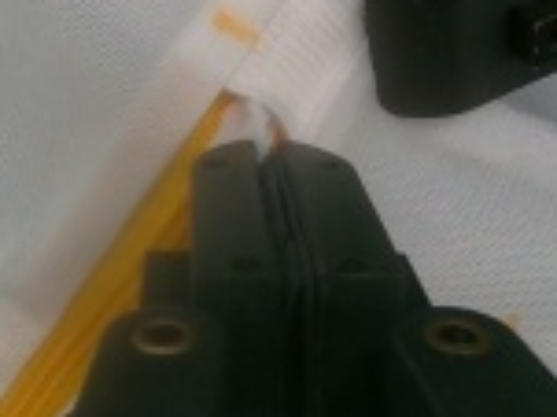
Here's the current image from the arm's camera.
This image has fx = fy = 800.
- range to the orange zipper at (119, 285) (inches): 4.6
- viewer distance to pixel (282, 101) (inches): 4.2
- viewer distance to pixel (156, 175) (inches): 4.4
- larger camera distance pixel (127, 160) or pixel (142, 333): pixel (127, 160)
